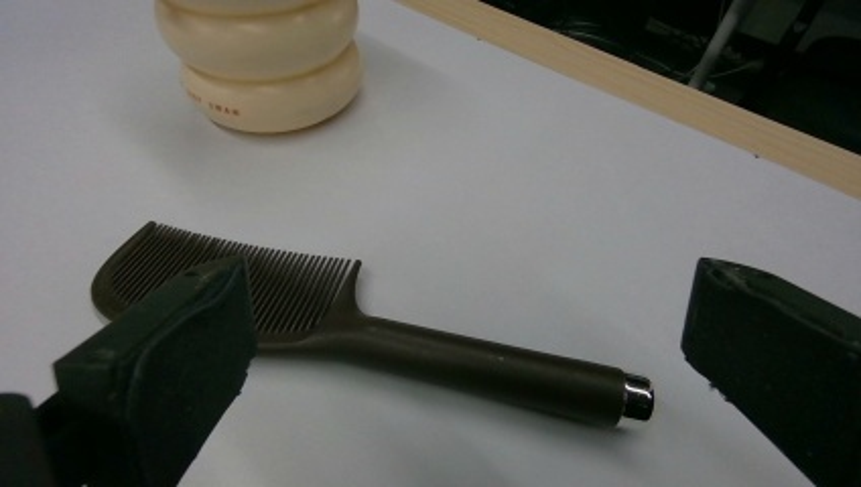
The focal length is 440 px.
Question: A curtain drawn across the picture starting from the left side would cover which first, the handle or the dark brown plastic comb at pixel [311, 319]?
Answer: The dark brown plastic comb.

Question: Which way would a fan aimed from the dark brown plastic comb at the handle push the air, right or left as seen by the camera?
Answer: Right.

